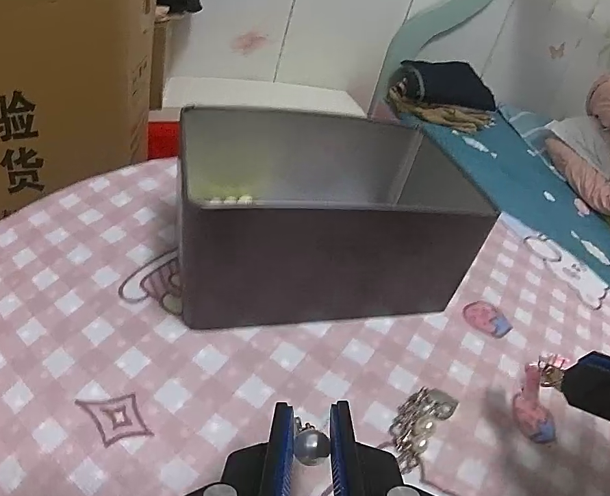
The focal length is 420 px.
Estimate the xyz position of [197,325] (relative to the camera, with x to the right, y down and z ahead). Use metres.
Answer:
(-0.048, 0.034, 0.184)

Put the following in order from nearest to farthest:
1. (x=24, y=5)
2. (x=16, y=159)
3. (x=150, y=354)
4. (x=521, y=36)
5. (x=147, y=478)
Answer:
(x=147, y=478)
(x=150, y=354)
(x=24, y=5)
(x=16, y=159)
(x=521, y=36)

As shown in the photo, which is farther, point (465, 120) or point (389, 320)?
point (465, 120)

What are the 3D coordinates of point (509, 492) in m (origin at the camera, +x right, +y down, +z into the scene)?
(0.091, 0.105, 0.148)

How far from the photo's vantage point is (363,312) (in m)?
0.208

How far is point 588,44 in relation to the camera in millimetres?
1448

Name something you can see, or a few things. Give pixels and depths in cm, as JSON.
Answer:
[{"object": "tall cardboard carton", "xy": [38, 82], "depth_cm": 61.7}, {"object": "teal cover", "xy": [587, 212], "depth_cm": 117.6}, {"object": "open dark metal box", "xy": [313, 260], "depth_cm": 17.4}, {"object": "pink checked tablecloth", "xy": [38, 370], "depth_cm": 15.1}, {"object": "grey pearl earring", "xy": [311, 450], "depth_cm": 11.9}]

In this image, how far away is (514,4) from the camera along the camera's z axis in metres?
1.331

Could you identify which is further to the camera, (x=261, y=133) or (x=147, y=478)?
(x=261, y=133)

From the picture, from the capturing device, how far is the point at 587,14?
1.348m

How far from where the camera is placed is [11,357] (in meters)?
0.152

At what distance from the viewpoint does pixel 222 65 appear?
1.384 metres

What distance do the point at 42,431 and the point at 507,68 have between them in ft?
6.175

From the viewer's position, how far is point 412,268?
0.194m

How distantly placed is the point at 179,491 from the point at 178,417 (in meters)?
0.031

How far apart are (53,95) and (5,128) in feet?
0.421

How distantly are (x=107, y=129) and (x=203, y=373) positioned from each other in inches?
27.83

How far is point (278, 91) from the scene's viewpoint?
1.380 m
